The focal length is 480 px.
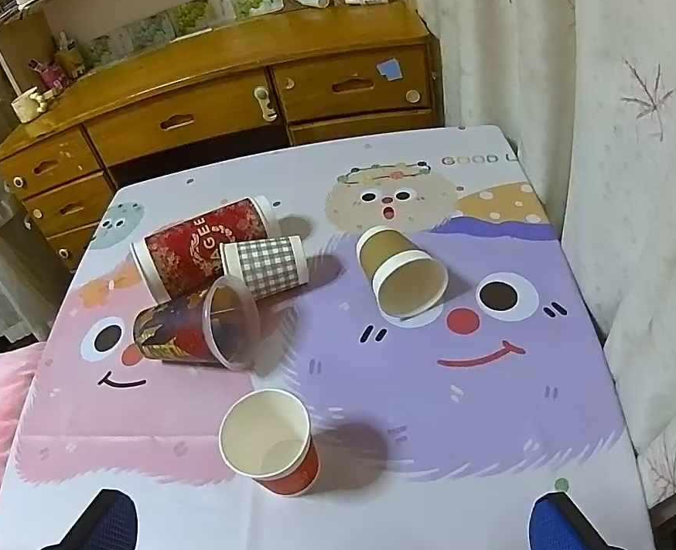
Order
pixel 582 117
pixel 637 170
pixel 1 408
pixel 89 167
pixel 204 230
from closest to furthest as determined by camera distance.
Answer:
pixel 637 170 < pixel 582 117 < pixel 204 230 < pixel 1 408 < pixel 89 167

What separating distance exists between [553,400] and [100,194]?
1404mm

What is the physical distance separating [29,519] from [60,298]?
1456 mm

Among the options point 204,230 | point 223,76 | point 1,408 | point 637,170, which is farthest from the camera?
point 223,76

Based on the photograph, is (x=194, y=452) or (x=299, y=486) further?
(x=194, y=452)

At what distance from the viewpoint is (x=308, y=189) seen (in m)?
0.72

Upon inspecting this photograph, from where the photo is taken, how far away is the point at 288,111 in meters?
1.19

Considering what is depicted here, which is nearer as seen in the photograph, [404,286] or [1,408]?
[404,286]

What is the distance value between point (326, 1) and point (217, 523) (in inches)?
64.25

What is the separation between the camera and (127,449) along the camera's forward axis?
0.45 meters

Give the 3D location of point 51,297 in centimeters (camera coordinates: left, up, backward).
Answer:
(110.0, -4.2, -159.1)

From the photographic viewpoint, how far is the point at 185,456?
1.412ft

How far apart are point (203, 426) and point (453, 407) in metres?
0.25

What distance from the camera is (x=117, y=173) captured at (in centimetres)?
132.6

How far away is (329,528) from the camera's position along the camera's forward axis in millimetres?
361

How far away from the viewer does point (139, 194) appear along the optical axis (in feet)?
2.74

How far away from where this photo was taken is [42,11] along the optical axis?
4.929 feet

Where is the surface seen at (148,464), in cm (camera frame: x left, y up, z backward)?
(19.6, -18.8, -42.9)

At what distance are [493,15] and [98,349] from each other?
773 mm

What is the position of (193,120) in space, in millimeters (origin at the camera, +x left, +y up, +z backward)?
(383, 434, -1206)

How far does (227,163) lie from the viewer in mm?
843

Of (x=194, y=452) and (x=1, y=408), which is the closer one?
(x=194, y=452)

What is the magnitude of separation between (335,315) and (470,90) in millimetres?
527
